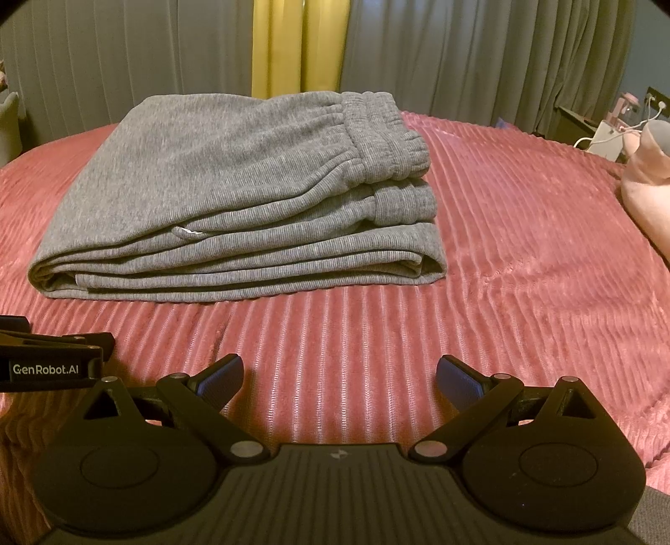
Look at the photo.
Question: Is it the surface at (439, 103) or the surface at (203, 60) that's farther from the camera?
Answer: The surface at (439, 103) is more distant.

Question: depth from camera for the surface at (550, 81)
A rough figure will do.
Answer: That's 0.95 meters.

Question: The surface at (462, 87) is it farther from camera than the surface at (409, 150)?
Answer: Yes

